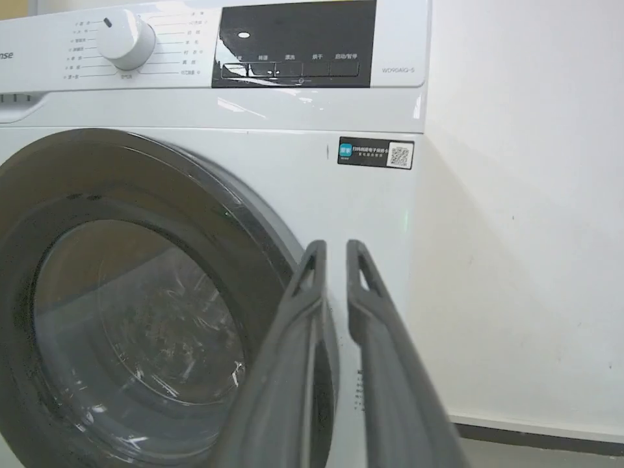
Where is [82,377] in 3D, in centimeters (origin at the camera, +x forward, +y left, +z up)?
(44.7, 31.7, -19.9)

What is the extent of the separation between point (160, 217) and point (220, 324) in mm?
158

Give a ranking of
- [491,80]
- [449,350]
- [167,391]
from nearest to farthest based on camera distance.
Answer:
1. [167,391]
2. [491,80]
3. [449,350]

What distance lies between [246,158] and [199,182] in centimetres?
5.1

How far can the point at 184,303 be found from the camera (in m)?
0.408

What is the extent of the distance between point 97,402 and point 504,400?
882mm

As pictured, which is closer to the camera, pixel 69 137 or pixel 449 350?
pixel 69 137

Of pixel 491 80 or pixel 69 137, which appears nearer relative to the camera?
pixel 69 137

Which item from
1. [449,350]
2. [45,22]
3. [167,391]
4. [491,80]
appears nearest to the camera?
[45,22]

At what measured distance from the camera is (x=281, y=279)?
0.907ft

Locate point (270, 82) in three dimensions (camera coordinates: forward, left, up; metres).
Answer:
(0.298, 0.039, 0.142)

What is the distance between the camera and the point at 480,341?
0.774 m

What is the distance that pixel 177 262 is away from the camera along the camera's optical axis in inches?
15.60

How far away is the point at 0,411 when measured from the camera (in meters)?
0.405

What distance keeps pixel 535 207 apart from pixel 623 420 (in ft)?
1.958

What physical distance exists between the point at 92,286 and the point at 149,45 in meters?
0.305

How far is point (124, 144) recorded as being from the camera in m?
0.294

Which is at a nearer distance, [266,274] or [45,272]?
[266,274]

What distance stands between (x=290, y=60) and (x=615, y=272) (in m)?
0.858

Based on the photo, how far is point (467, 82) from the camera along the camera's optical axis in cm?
69.7

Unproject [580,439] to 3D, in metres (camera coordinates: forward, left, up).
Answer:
(0.748, -0.688, -0.529)

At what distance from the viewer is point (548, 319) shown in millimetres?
729

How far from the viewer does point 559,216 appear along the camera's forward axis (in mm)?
691
